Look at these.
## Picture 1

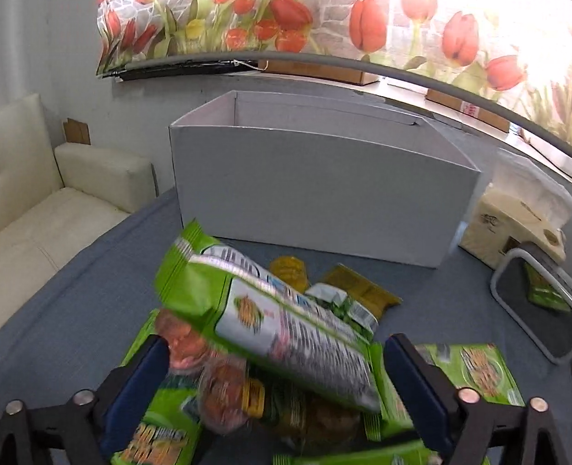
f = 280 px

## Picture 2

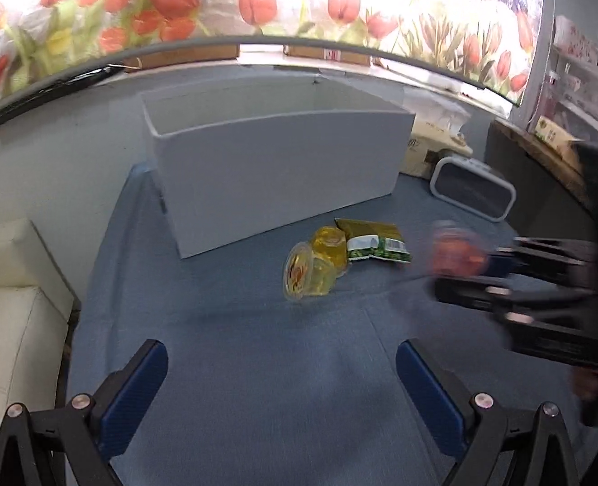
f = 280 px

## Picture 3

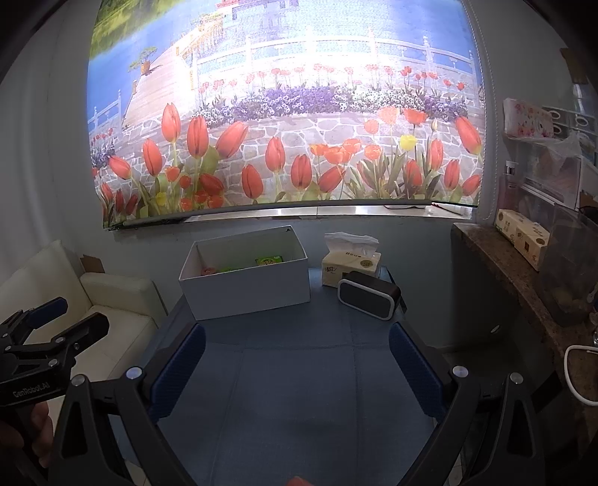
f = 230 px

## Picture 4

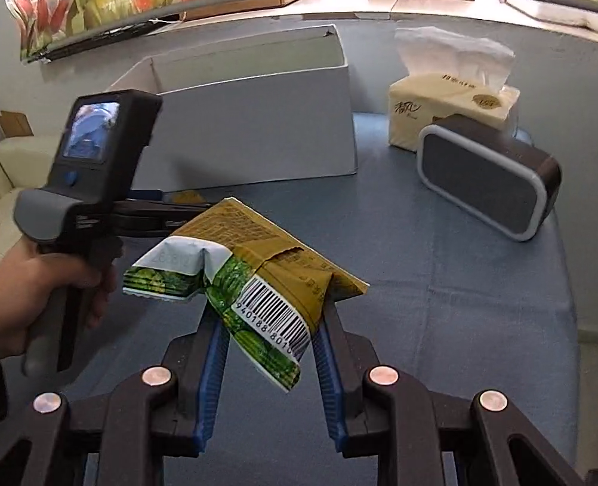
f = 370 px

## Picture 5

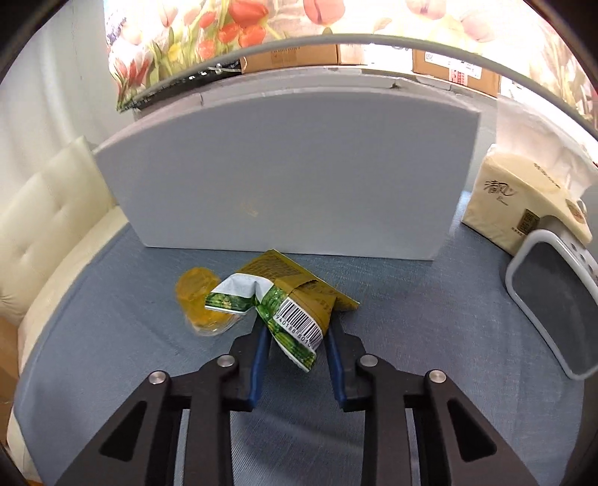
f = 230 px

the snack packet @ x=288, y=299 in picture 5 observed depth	104 mm
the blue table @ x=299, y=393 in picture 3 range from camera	336 mm
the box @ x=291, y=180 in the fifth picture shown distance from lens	132 mm
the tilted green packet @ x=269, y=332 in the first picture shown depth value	115 mm
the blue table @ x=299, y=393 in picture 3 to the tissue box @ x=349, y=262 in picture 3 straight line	319 mm
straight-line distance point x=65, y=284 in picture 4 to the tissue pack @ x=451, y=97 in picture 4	375 mm
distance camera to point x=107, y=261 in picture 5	206 mm
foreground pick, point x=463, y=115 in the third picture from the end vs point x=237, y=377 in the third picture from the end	Point x=237, y=377 in the third picture from the end
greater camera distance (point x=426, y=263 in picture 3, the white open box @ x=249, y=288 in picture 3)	Point x=426, y=263 in picture 3
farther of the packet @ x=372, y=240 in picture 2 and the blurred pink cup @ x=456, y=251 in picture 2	The packet
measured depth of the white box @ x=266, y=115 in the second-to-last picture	339 mm
